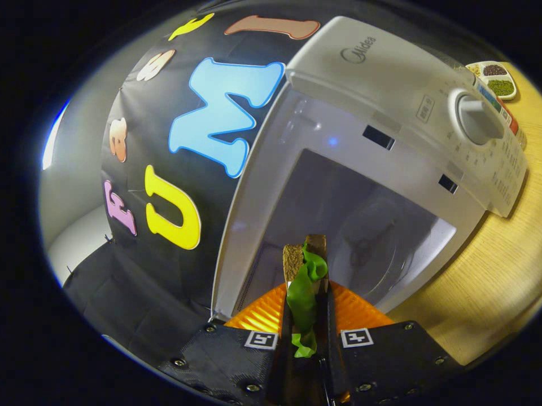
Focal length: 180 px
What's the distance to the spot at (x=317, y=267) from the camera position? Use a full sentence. The distance between the lens and the spot at (x=317, y=267) is 11.4 cm.
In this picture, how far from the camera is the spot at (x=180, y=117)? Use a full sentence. The depth of the spot at (x=180, y=117) is 45.0 cm.
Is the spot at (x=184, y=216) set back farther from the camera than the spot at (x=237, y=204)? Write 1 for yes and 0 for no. 1
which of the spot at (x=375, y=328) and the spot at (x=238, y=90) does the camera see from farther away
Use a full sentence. Between the spot at (x=238, y=90) and the spot at (x=375, y=328), the one that lies farther from the camera is the spot at (x=238, y=90).
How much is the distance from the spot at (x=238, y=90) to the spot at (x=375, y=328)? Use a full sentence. Taking depth into account, the spot at (x=238, y=90) and the spot at (x=375, y=328) are 51.3 cm apart.
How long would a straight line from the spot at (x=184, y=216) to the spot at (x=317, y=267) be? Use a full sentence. From the spot at (x=184, y=216) to the spot at (x=317, y=267) it is 57.6 cm.
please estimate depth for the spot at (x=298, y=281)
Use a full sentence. From the lens, the spot at (x=298, y=281) is about 10.5 cm away.
